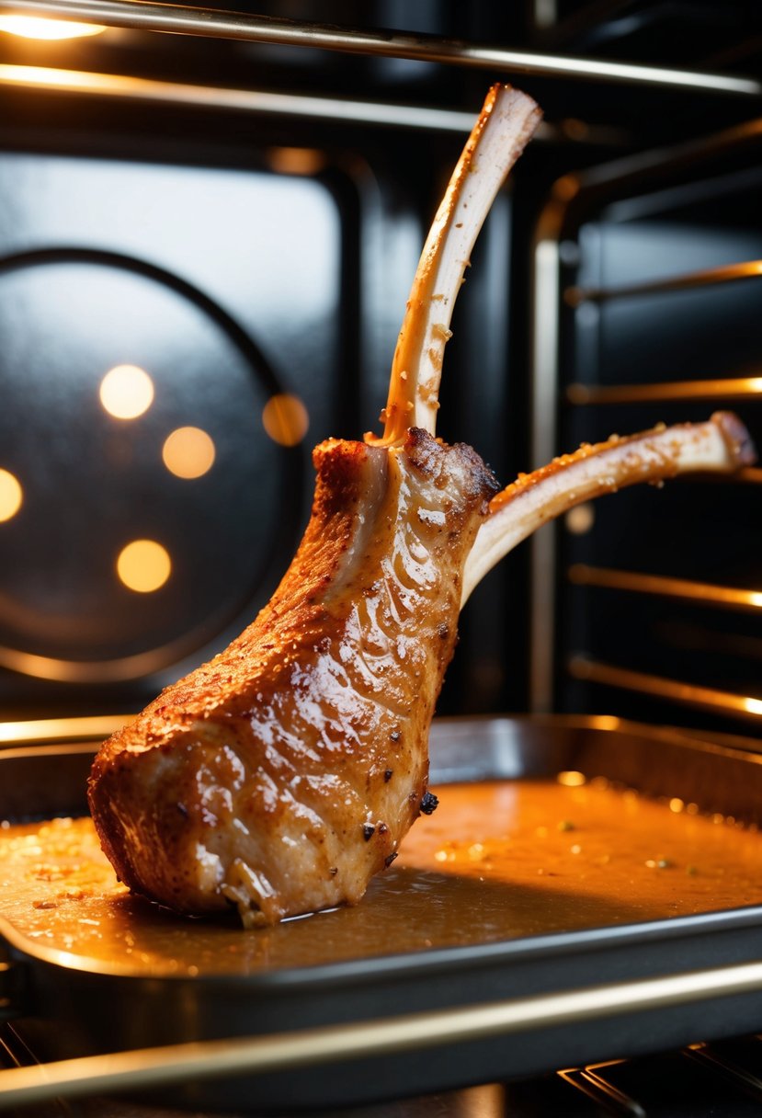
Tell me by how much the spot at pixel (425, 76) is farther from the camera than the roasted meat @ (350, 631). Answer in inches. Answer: 4.4
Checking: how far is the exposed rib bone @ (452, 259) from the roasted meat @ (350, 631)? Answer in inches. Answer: 3.5
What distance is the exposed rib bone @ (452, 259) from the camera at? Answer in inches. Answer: 17.8
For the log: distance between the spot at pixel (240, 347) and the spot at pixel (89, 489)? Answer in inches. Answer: 2.3
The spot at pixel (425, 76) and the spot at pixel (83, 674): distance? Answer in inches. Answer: 7.2
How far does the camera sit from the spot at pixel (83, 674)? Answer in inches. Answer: 20.8
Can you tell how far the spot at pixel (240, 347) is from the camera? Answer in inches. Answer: 21.6
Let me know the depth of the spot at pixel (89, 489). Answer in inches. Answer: 21.0
